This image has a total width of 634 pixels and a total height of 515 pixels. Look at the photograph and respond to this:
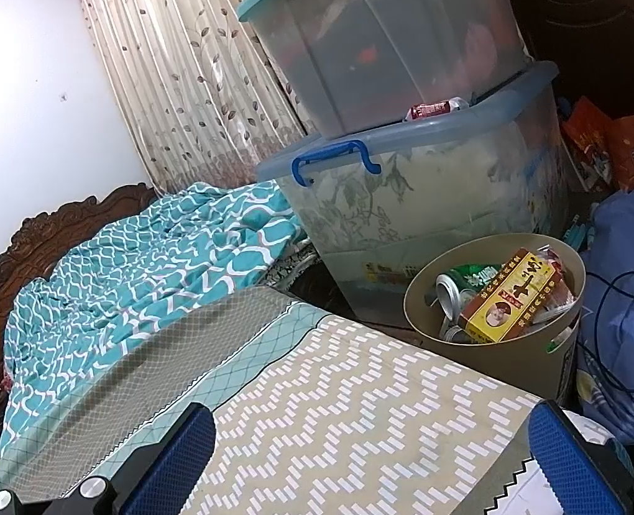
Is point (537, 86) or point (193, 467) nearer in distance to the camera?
point (193, 467)

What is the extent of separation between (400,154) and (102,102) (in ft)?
8.696

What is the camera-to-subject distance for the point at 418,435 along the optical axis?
0.255 meters

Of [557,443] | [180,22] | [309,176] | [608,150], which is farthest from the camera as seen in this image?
[180,22]

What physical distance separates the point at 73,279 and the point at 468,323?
2.113m

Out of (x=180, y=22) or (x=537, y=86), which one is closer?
(x=537, y=86)

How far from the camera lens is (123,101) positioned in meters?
2.287

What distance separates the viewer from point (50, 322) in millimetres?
1652

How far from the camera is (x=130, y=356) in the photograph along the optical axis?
0.613 metres

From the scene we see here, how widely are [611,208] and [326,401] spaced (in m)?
0.718

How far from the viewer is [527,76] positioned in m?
0.567

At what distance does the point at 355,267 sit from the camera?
2.331 feet

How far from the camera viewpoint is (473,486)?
7.75 inches

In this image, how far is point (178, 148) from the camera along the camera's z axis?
6.976 ft

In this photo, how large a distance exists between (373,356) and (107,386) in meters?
0.508

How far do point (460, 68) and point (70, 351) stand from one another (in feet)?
4.169

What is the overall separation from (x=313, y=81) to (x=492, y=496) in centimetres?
62.6

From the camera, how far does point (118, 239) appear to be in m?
2.049

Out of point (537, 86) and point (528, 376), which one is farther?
point (537, 86)

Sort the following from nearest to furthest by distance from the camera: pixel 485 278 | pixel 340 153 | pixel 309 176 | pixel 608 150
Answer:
pixel 485 278, pixel 340 153, pixel 309 176, pixel 608 150

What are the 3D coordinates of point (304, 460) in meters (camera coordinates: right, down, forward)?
(-0.014, 0.163, 0.281)

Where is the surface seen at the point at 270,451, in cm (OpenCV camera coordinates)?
(-4.5, 16.7, 30.6)

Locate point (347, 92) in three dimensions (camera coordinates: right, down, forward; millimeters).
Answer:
(42, -271, 587)
